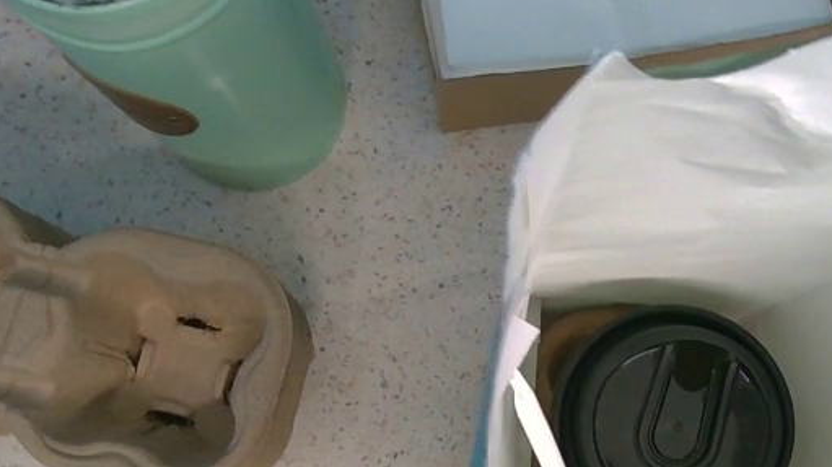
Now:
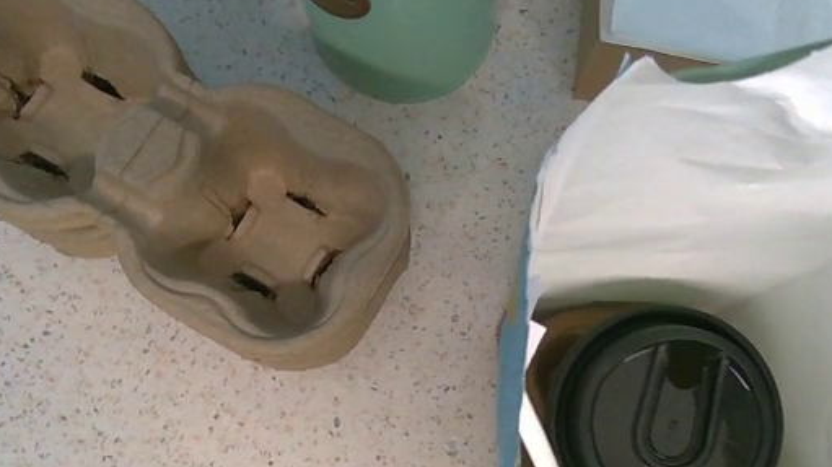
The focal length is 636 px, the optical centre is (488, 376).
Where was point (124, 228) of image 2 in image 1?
[16, 410]
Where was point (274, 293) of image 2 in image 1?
[191, 420]
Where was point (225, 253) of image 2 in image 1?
[133, 394]
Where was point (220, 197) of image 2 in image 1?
[109, 345]
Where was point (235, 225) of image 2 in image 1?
[135, 365]
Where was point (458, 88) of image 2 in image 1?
[326, 157]
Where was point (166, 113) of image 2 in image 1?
[28, 285]
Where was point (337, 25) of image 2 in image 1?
[179, 141]
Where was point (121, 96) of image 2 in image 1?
out of view
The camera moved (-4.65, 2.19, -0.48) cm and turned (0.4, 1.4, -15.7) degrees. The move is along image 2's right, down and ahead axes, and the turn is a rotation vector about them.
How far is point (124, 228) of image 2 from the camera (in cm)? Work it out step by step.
In image 1: (16, 410)
Lens distortion: small
Corrected for the turn = (16, 410) rotated by (-0.4, -1.4, 15.7) degrees = (0, 282)
Shift in x = 0 - 124 = -124 px
Pixels from centre = 0 - 488 = -488 px
Depth = (focal length * move right - pixels from centre * move ahead) / shift = (636 * (-4.65) - (-488) * (-0.48)) / (-124) = (-2957.4 - 234.24) / (-124) = -3191.64 / (-124) = 25.7 cm
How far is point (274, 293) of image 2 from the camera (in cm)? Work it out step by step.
In image 1: (191, 420)
Lens distortion: small
Corrected for the turn = (191, 420) rotated by (-0.4, -1.4, 15.7) degrees = (171, 340)
Shift in x = 171 - 274 = -103 px
Pixels from centre = 171 - 488 = -317 px
Depth = (focal length * move right - pixels from centre * move ahead) / shift = (636 * (-4.65) - (-317) * (-0.48)) / (-103) = (-2957.4 - 152.16) / (-103) = -3109.56 / (-103) = 30.2 cm
